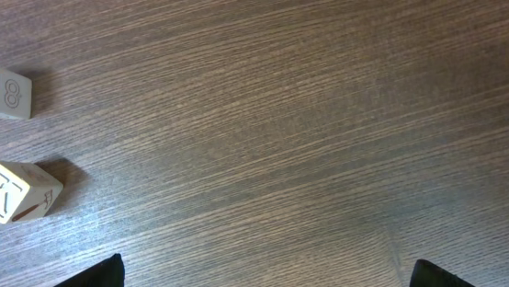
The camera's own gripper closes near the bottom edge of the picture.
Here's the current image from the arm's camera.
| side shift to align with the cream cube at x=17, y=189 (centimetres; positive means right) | -15.7 |
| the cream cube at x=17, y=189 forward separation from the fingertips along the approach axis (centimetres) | 8.9 |
